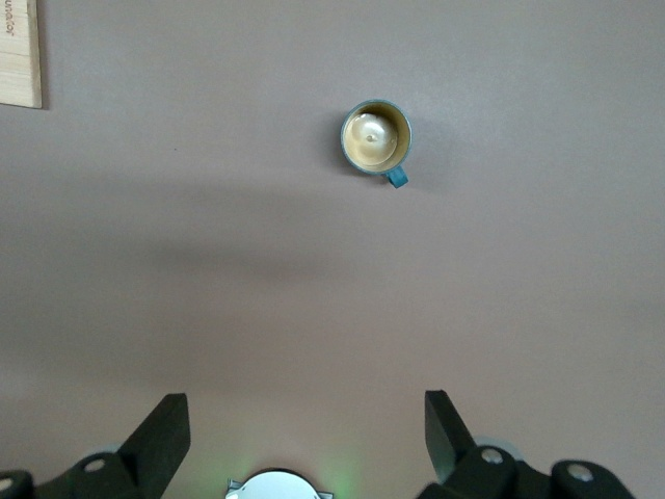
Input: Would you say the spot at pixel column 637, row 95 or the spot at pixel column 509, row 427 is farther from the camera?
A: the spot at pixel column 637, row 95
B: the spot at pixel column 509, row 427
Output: B
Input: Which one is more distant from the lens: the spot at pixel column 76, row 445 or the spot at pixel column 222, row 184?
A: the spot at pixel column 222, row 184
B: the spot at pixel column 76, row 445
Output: B
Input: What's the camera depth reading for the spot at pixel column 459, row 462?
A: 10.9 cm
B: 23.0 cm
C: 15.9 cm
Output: A
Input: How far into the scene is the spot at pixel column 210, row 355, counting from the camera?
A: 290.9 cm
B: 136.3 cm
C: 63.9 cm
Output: C
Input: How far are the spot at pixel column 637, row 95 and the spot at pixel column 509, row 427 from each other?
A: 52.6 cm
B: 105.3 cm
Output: A
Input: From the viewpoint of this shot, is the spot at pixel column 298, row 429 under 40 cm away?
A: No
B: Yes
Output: A
